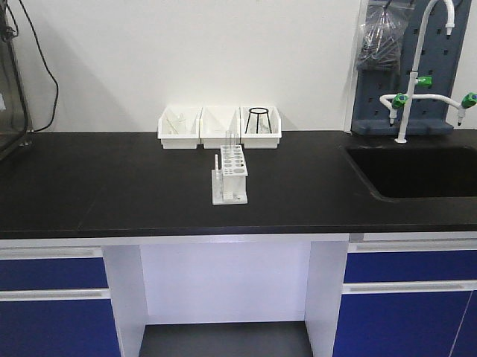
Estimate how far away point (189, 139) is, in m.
1.39
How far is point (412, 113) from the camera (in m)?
1.56
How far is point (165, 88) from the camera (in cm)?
153.6
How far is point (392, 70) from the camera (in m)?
1.46
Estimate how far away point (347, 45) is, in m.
1.48
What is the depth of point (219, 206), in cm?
104.0
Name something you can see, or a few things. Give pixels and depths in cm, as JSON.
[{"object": "clear glass test tube front", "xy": [228, 145], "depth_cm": 117.2}, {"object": "clear flask in right bin", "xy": [263, 126], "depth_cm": 152.7}, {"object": "black wire tripod stand", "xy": [250, 111], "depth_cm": 154.8}, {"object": "blue grey pegboard drying rack", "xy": [440, 51], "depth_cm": 145.3}, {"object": "glass enclosure at left", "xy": [13, 109], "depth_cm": 152.6}, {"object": "black hanging power cable", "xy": [58, 87], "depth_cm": 153.5}]
